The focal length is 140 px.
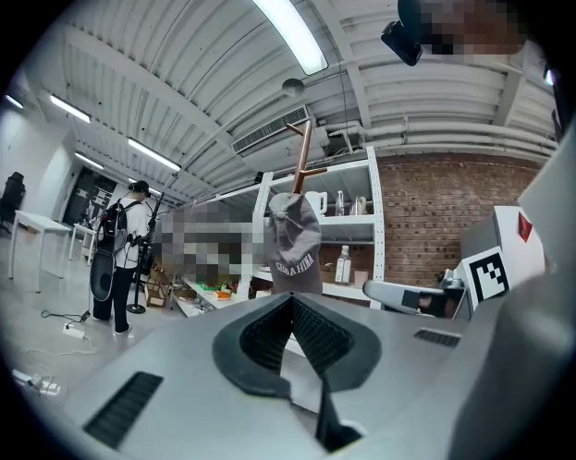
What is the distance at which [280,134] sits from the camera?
155.6 centimetres

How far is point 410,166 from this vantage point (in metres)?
1.222

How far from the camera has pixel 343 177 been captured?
105.1 centimetres

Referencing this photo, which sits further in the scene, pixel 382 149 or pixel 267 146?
pixel 267 146

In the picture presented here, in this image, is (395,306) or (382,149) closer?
(395,306)

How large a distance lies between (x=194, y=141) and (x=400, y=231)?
3.400 meters

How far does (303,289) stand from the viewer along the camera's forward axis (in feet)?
0.965

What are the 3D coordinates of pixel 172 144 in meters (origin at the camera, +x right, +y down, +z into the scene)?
(-2.335, -1.707, 2.061)

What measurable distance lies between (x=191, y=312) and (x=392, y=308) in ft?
7.451

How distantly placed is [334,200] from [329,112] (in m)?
1.127

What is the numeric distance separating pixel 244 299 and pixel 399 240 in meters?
1.514

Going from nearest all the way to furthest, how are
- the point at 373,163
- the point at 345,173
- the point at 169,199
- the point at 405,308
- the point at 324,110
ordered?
the point at 405,308 → the point at 373,163 → the point at 345,173 → the point at 324,110 → the point at 169,199

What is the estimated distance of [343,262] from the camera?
79.0 centimetres

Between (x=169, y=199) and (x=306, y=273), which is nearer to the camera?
(x=306, y=273)

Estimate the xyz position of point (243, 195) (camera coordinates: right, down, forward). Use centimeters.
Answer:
(-54.2, -42.2, 163.0)

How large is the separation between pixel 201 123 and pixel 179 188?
3574 mm

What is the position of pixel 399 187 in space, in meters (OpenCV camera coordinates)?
(1.219, -0.454, 1.242)

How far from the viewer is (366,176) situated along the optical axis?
976 mm

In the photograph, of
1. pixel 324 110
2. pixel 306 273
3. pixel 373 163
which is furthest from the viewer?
pixel 324 110

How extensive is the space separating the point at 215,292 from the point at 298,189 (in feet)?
4.760

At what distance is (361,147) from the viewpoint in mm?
1348

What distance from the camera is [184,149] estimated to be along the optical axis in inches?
87.27

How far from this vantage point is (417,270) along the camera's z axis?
987mm
